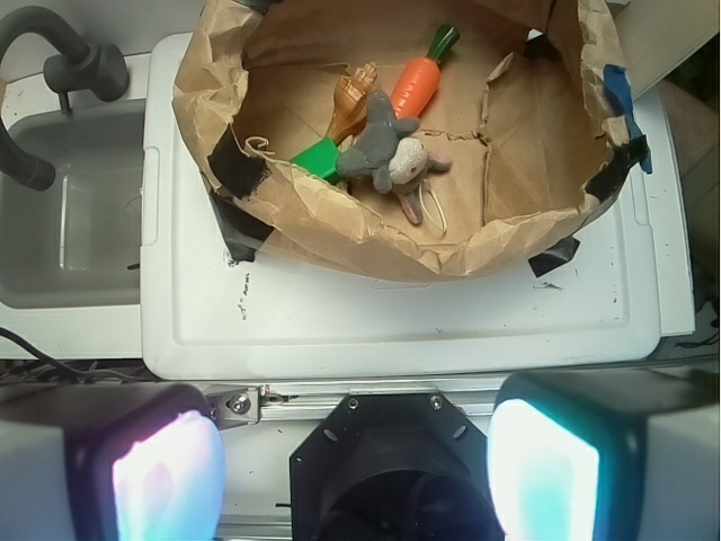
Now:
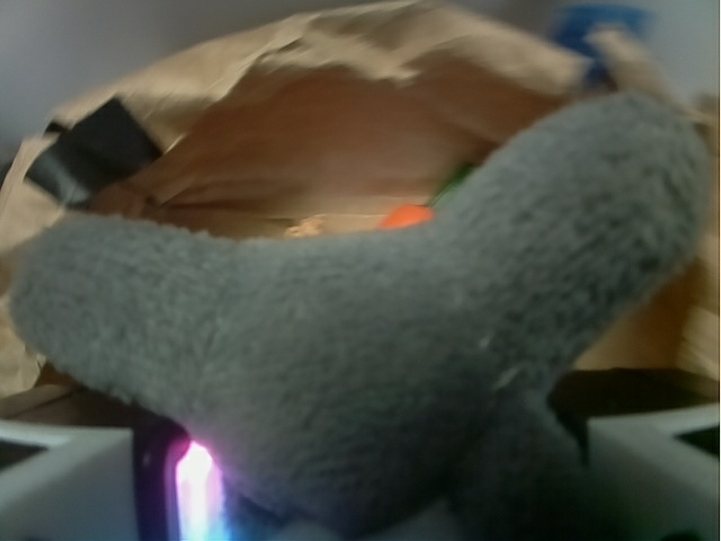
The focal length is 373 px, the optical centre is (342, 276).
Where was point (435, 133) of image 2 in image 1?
[433, 2]
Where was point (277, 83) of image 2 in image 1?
out of view
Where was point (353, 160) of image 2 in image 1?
[380, 26]
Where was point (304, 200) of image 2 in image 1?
[347, 57]
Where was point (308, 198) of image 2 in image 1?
[349, 56]
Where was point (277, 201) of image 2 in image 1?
[328, 59]
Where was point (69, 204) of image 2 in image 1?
[260, 12]
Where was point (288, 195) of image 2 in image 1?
[336, 54]
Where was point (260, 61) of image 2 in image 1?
out of view
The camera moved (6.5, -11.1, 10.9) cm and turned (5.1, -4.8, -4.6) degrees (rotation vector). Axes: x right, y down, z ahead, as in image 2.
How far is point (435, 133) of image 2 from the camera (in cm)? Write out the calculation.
Same point in image 1: (433, 2)
Lens distortion: too large to triangulate
Depth by eye ≈ 17.1 cm
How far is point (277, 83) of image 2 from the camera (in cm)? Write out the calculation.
Same point in image 1: out of view, so can't triangulate
Depth by eye ≈ 11.5 cm
